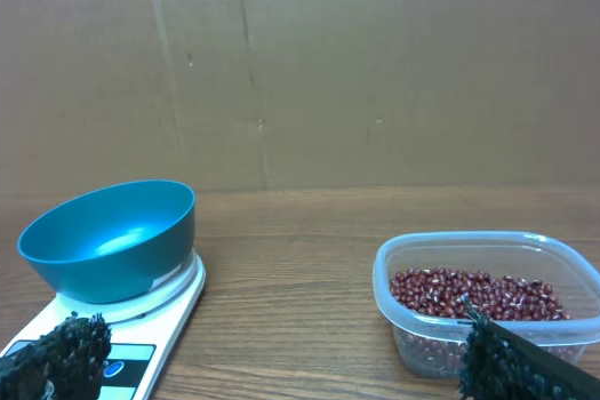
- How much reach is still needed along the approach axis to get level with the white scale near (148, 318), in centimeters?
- The white scale near (148, 318) is 19.6 cm ahead.
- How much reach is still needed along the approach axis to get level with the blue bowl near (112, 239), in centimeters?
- The blue bowl near (112, 239) is 30.6 cm ahead.
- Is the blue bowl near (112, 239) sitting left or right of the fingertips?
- Left, judging by the image.
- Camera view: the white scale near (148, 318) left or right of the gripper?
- Left!
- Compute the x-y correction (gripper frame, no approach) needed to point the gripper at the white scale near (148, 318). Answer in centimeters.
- It's 13.4 cm left and 16.9 cm down in the gripper's frame.
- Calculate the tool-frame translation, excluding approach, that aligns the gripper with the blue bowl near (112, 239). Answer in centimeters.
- The alignment correction needed for the blue bowl near (112, 239) in the gripper's own frame is 21.3 cm left and 14.9 cm down.
